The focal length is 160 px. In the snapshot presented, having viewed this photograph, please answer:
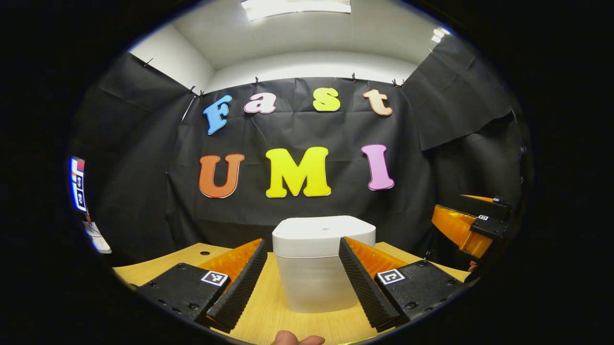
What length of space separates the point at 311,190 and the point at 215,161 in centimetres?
60.5

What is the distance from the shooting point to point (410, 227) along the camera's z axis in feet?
2.307

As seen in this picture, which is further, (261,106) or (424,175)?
(261,106)

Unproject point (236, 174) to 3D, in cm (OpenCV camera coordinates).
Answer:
(-38.2, -1.1, 79.9)

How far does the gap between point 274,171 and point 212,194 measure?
39.0 centimetres

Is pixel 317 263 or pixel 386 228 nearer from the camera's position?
pixel 317 263

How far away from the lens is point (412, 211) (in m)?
0.719

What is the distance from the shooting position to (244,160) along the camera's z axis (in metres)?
0.821

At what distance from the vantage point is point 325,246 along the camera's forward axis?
214mm

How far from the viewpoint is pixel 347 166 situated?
0.799 metres

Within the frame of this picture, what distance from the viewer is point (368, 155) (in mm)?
792

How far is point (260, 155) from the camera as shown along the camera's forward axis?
828mm

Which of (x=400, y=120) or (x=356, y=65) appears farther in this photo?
(x=356, y=65)

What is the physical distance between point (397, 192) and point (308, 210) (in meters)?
0.524

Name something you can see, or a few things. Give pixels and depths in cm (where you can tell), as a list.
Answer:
- desk [268, 311]
- garbage bin [321, 269]: 21.4 cm

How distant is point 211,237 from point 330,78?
1475 millimetres

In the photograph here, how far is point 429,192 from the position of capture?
0.685 m

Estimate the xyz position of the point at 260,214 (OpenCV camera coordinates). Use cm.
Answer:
(-23.0, 22.5, 74.3)
